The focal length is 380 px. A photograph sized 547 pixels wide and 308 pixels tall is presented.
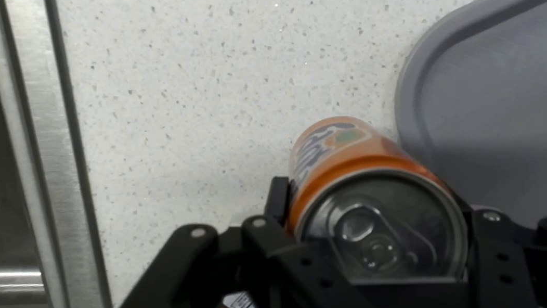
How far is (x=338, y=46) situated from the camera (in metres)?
0.242

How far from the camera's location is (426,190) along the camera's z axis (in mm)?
121

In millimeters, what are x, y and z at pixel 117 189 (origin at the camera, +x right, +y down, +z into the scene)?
(-110, 25, 274)

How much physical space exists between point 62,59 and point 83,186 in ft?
0.283

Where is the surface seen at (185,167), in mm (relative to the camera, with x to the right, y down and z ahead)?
(-61, 10, 267)

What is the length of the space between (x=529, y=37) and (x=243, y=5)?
181 millimetres

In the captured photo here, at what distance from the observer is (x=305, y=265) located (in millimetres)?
95

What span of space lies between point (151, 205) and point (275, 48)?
0.462 ft

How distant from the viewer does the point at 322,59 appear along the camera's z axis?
0.802ft

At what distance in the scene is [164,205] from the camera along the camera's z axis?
0.276m

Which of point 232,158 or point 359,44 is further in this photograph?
point 232,158

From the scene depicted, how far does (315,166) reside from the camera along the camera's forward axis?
139 mm

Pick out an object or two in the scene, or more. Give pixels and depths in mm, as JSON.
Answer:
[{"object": "can", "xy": [349, 146], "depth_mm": 140}]

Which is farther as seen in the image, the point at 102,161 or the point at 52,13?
the point at 102,161

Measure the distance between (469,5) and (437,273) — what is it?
18.3cm

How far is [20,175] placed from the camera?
27.0cm

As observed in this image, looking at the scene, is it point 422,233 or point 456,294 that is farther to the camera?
point 422,233

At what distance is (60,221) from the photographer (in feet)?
0.913
